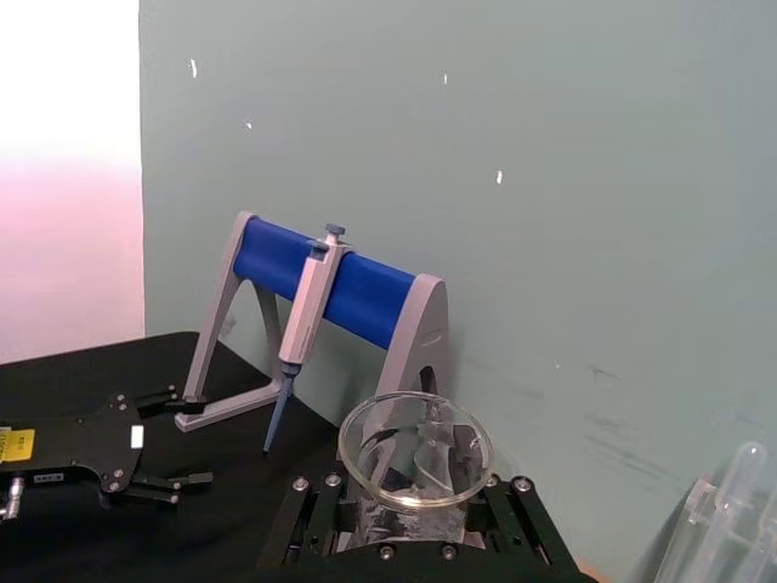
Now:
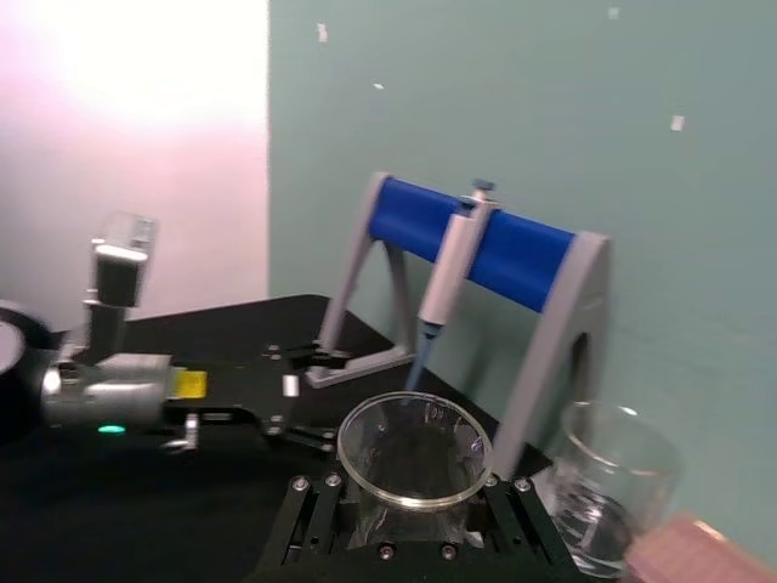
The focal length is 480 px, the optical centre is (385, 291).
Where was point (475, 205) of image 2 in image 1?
[325, 249]
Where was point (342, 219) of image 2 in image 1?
[218, 254]
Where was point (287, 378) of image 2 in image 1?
[134, 428]
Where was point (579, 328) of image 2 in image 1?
[422, 363]
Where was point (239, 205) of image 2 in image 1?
[110, 239]
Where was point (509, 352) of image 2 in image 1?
[376, 385]
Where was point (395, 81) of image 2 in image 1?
[264, 122]
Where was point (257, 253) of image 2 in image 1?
[132, 288]
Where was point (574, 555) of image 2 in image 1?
hidden
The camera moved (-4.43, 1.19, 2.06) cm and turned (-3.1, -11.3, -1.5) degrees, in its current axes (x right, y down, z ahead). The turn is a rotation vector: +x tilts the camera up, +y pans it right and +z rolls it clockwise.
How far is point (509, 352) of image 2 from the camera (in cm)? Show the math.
In image 1: (376, 385)
Lens distortion: small
Without the rotation = (376, 385) rotated by (3.1, 11.3, 1.5) degrees = (469, 360)
Disparity in x = 469 - 509 = -40 px
Pixels from centre = 469 - 385 = 84 px
Depth = (focal length × move right - pixels from centre × move ahead) / disparity = (480 × (-4.43) - 84 × 2.06) / (-40) = (-2126.4 - 173.04) / (-40) = -2299.44 / (-40) = 57.5 cm
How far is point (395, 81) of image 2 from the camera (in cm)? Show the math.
In image 1: (264, 122)
Lens distortion: small
Without the rotation = (264, 122) rotated by (3.1, 11.3, 1.5) degrees = (364, 96)
Disparity in x = 364 - 395 = -31 px
Pixels from centre = 364 - 385 = -21 px
Depth = (focal length × move right - pixels from centre × move ahead) / disparity = (480 × (-4.43) - (-21) × 2.06) / (-31) = (-2126.4 - (-43.26)) / (-31) = -2083.14 / (-31) = 67.2 cm
